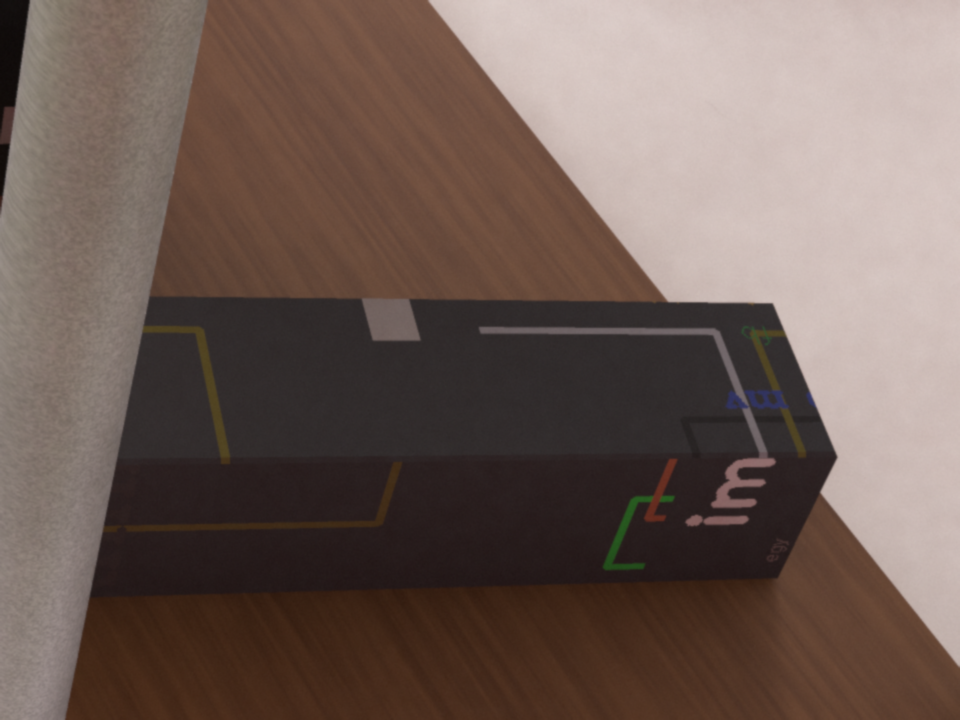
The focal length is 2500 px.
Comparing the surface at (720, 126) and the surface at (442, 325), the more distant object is the surface at (720, 126).
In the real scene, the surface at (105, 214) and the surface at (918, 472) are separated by 36.1 centimetres, point to point.
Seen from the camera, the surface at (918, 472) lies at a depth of 57.8 centimetres.
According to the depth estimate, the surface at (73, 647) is 30.1 centimetres from the camera.
